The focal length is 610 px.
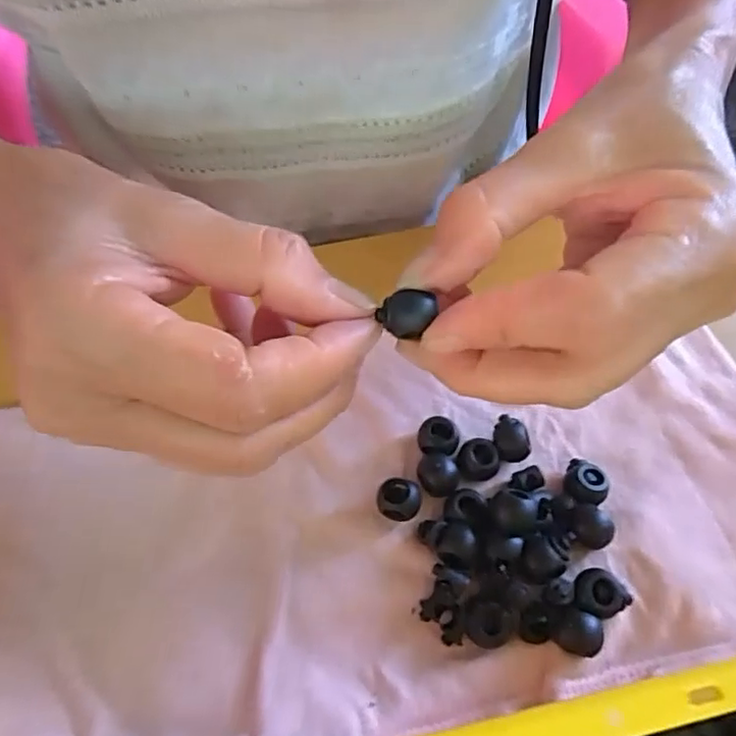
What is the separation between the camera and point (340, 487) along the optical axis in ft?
0.725

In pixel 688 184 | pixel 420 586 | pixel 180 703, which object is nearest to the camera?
pixel 688 184

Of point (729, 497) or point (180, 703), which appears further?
point (729, 497)

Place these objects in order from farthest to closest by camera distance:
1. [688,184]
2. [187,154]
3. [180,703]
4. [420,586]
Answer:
[187,154], [420,586], [180,703], [688,184]

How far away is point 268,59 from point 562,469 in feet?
0.617

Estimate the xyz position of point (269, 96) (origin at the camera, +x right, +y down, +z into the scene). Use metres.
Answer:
(-0.038, -0.106, 0.237)

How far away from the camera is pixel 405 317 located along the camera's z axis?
0.164m

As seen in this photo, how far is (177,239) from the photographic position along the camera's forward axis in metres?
0.156

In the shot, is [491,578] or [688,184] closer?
[688,184]

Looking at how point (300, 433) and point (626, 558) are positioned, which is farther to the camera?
point (626, 558)

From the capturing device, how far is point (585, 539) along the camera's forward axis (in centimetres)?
20.9

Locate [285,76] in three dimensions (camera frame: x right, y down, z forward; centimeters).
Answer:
(-3.1, -11.1, 23.0)

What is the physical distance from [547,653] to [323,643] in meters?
0.073

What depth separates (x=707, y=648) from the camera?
19.8cm

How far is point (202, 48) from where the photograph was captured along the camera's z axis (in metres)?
0.218

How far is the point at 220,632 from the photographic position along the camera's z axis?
19.6 cm

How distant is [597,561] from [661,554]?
0.022 meters

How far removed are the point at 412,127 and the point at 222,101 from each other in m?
0.077

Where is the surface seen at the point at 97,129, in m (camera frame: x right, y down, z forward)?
(-0.143, -0.126, 0.320)

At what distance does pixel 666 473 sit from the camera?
228 mm

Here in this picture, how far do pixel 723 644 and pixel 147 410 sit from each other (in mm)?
193

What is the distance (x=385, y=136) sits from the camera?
25.7 cm

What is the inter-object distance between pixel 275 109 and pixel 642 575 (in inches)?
8.65
